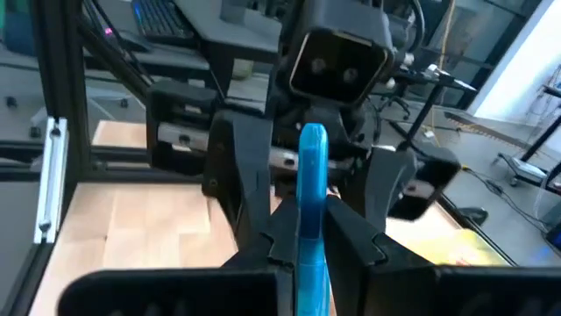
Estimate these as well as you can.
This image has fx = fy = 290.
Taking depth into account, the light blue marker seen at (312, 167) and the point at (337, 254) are 3 cm apart.
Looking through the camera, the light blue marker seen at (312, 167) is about 9 cm away.
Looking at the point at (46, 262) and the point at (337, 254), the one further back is the point at (46, 262).
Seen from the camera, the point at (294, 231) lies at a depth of 8 cm.
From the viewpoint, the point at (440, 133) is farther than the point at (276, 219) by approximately 357 cm.
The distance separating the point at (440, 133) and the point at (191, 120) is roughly 407 cm.
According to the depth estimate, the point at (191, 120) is 16 cm from the camera.
